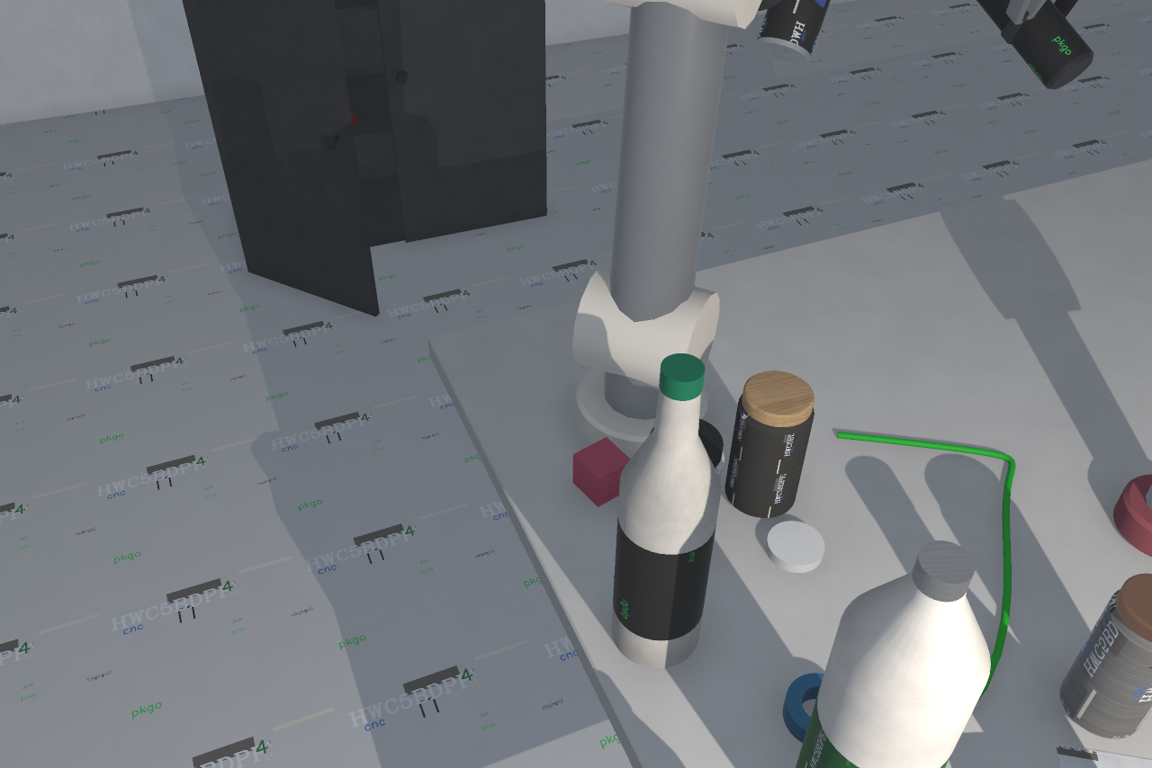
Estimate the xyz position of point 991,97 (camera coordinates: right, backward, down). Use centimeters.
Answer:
(125.2, -311.4, -86.4)

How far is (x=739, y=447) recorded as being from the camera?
950 millimetres

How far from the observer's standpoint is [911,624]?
1.884 feet

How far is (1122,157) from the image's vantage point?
9.343 feet

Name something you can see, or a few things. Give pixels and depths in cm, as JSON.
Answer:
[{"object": "cube", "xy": [599, 470], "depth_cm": 98.2}]

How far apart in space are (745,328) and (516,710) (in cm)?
72.0

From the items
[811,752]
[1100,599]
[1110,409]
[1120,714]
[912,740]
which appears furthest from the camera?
[1110,409]

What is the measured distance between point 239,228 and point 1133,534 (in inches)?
75.53

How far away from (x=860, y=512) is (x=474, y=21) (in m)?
1.58

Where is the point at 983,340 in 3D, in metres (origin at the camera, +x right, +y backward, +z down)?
(0.474, -1.201, -0.051)

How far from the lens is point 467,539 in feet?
5.94

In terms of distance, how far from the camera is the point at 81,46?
2.86 metres

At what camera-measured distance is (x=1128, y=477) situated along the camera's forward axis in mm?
1039

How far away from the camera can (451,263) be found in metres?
2.43

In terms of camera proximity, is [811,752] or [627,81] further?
[627,81]

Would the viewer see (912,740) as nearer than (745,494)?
Yes

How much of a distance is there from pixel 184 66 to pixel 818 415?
253.9 cm

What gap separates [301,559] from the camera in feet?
5.81
